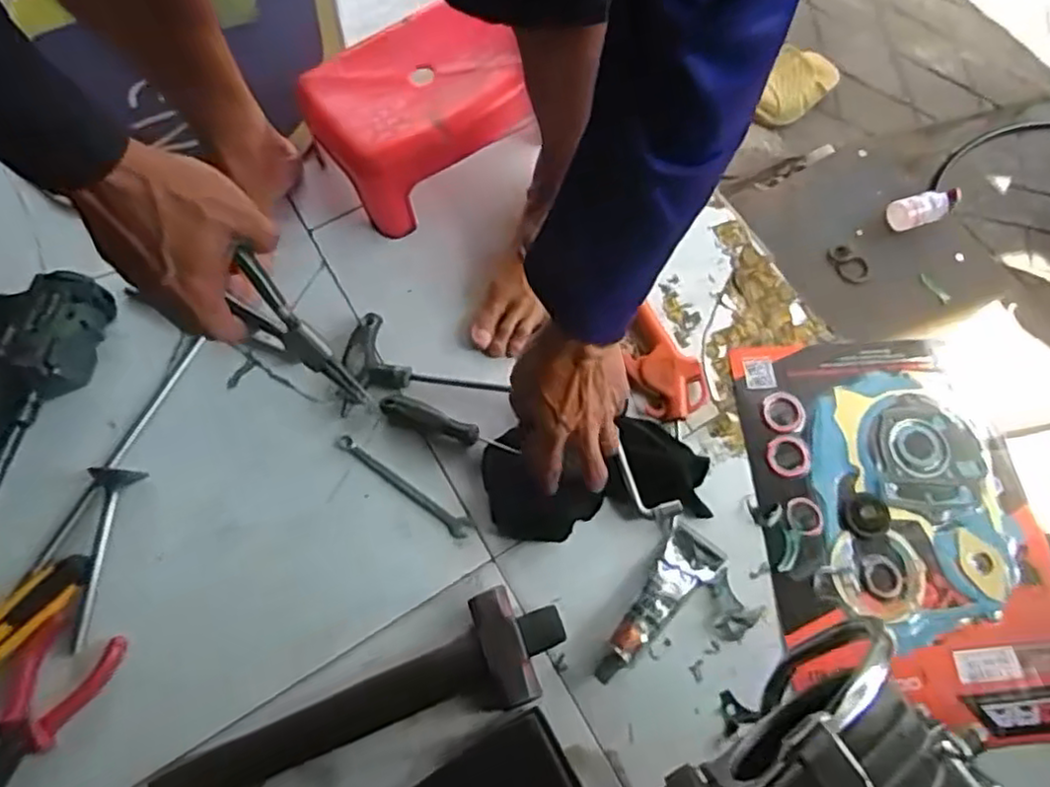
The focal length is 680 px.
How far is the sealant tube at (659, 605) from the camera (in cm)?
55.6
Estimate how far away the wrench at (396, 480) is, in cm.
61.2
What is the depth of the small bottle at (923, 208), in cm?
86.7
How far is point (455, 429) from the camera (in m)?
0.609
